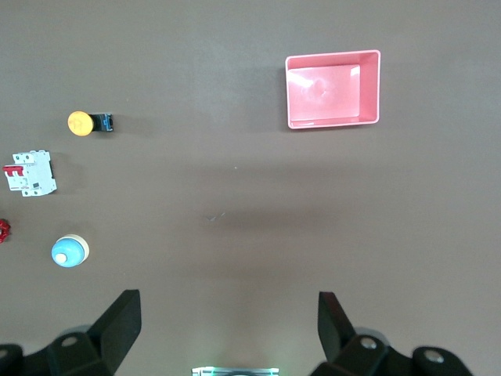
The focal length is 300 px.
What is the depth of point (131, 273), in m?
0.622
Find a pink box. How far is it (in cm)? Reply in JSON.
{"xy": [333, 88], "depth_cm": 52.9}
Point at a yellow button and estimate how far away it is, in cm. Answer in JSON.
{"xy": [81, 124], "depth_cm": 47.8}
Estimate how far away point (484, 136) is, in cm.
54.8
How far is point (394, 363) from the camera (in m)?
0.100
